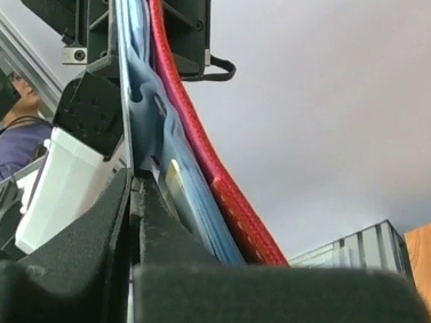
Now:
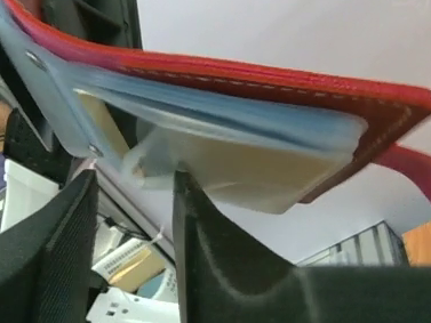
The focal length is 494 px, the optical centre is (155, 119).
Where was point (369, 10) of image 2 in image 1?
[389, 18]
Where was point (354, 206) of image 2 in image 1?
[359, 202]
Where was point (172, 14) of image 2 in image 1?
hidden
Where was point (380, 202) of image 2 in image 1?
[384, 200]
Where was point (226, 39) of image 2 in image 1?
[249, 37]
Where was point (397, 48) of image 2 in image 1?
[412, 56]
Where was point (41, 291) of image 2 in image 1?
on the gripper
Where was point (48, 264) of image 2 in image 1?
on the gripper
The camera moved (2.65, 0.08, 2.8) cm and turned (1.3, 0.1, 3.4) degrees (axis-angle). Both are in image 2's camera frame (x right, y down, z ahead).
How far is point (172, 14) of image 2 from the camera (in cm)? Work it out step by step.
Same point in image 1: hidden, so can't triangulate
Depth: about 64.8 cm
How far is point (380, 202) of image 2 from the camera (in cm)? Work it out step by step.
Same point in image 1: (384, 200)
Lens distortion: small
Without the rotation = (384, 200) rotated by (-1.3, -0.1, -3.4) degrees = (389, 198)
Shift in x = 389 - 380 = 9 px, too small to triangulate
Depth: about 68.2 cm
